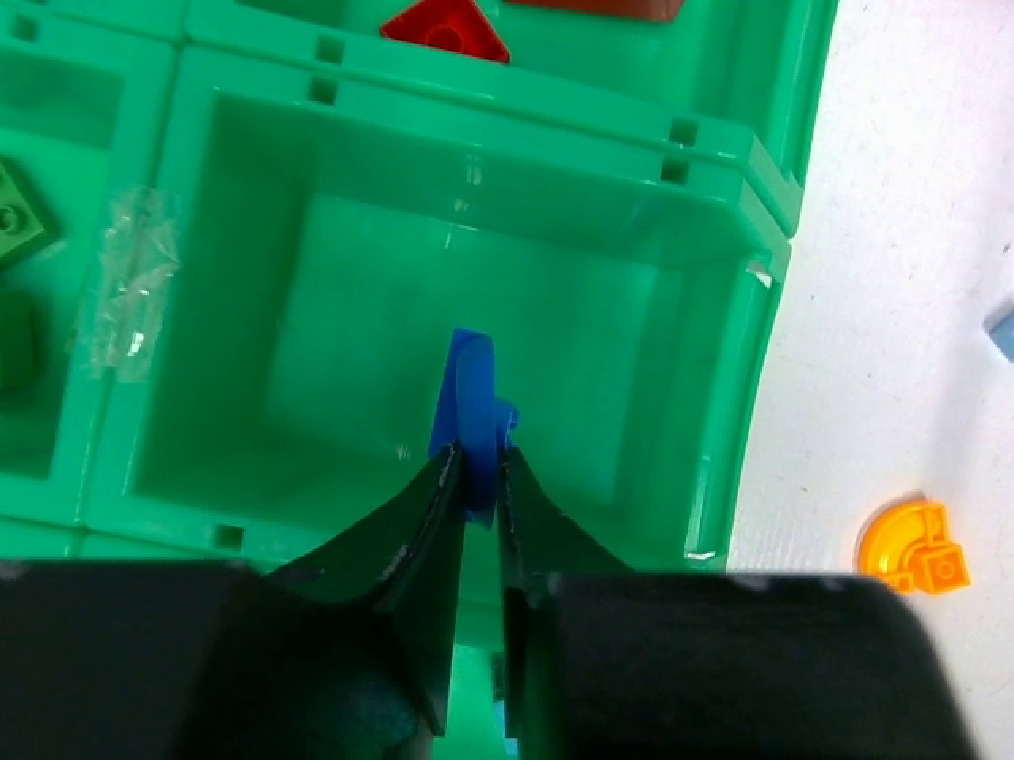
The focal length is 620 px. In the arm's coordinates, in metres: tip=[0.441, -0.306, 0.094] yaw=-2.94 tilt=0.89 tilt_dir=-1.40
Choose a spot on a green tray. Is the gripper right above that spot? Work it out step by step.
Green tray: at (83, 87)
Spot straight below the gripper: (480, 457)
Offset right in the picture: about -0.106 m
Offset up in the picture: about 0.095 m
Picture right, in the arm's axes = (cos(yaw), sin(yaw)) = (cos(-2.94), sin(-2.94)) = (-0.980, -0.200)
Picture up, in the arm's axes = (-sin(yaw), cos(yaw)) = (0.200, -0.980)
Move = offset right * picture right + offset up * picture up = -0.106 * (-0.980, -0.200) + 0.095 * (0.200, -0.980) = (0.123, -0.072) m
Target = tip + move = (0.441, -0.306) + (0.123, -0.072) = (0.564, -0.378) m
Distance to move = sqrt(0.123^2 + (-0.072)^2) = 0.143 m
Lined up (within 0.02 m)? 0.143 >= 0.02, so no
